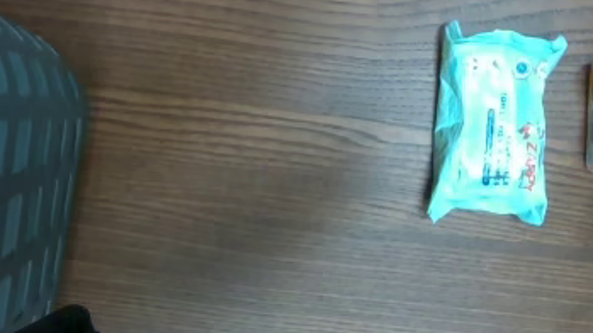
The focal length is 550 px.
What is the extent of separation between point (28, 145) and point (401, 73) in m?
0.219

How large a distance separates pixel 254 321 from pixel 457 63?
0.218 metres

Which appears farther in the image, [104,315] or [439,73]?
[104,315]

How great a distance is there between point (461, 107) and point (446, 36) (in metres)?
0.048

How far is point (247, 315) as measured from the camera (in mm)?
383

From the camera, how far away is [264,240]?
37.7 cm

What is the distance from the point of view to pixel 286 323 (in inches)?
15.06

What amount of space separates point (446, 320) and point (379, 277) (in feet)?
0.185

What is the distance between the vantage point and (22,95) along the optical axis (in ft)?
0.809

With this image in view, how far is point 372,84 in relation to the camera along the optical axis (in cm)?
36.3

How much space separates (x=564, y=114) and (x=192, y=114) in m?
0.251

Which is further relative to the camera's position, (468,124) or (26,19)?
(26,19)

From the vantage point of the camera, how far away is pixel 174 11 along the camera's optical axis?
1.196 ft

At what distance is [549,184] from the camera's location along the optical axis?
1.195ft

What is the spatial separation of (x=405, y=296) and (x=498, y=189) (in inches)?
3.90

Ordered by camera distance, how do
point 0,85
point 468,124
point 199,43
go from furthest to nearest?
point 199,43 > point 468,124 > point 0,85

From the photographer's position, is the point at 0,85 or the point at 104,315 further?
the point at 104,315

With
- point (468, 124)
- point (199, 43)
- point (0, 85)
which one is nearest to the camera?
point (0, 85)

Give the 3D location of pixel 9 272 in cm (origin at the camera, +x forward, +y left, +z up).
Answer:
(26.7, 12.6, -4.7)

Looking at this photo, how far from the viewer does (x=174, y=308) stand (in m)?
0.384

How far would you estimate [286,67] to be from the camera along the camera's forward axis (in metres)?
0.365

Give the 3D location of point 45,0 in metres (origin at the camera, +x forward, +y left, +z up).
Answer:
(0.367, 0.156, 0.104)

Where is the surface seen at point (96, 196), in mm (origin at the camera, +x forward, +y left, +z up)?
(379, 127, -19)
